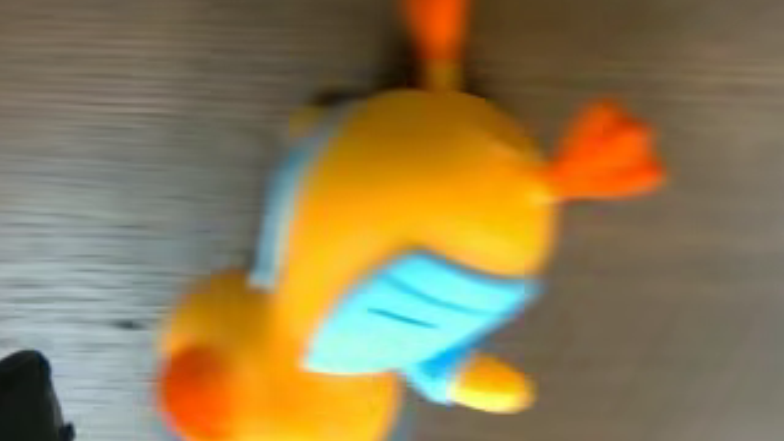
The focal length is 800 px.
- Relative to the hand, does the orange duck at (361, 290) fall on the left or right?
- Left, as far as I can tell.
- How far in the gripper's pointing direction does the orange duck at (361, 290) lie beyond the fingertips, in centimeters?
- Still 4.2 centimeters.
